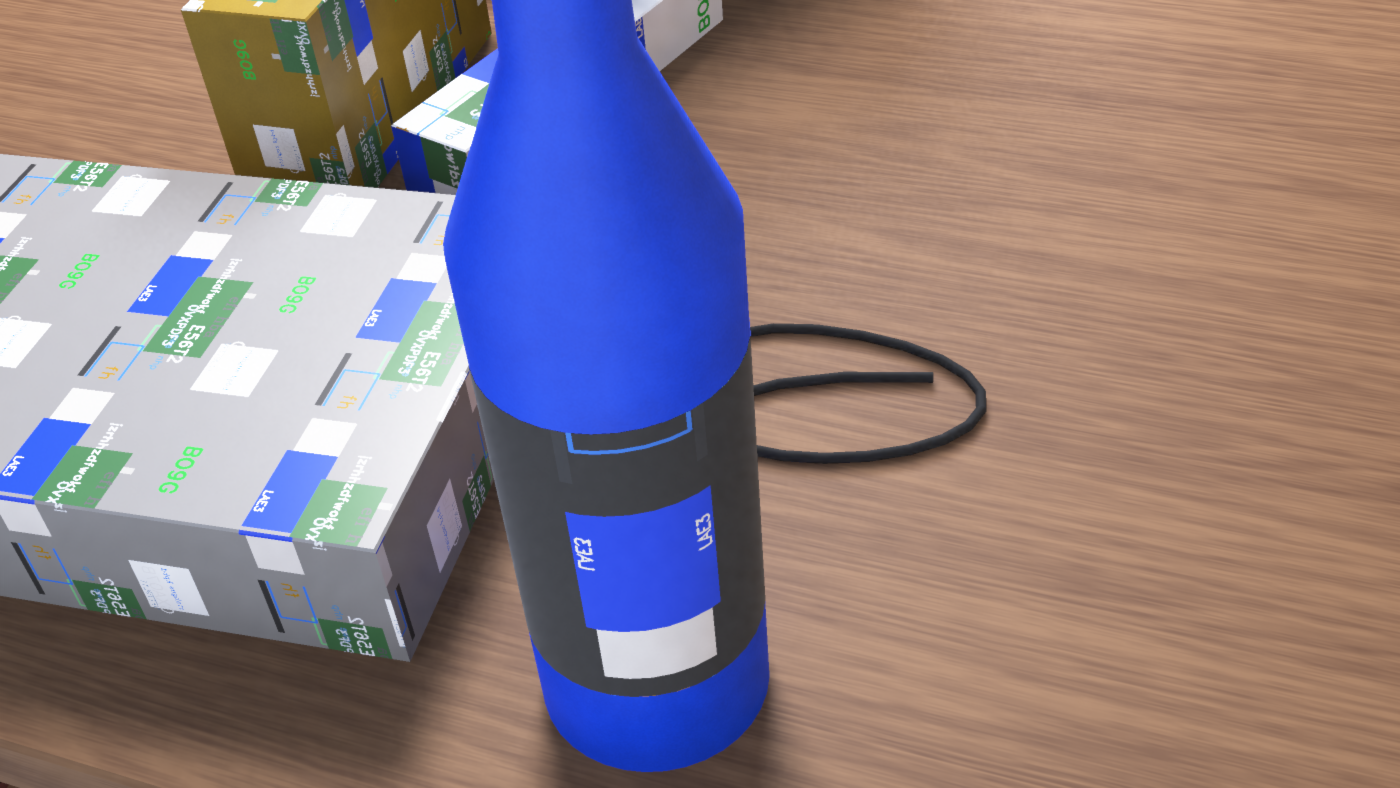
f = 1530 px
Depth estimate for point x=770, y=624, please. Use cm.
52.4 centimeters from the camera.
How far is the box near x=326, y=78 from me, looking through this camera, in cm?
67.0 centimeters, roughly.
What's the distance from my viewpoint to point x=752, y=311, in cm?
It's about 64.7 centimeters away.
the camera and point x=282, y=410 less than 97 centimeters apart?
Yes
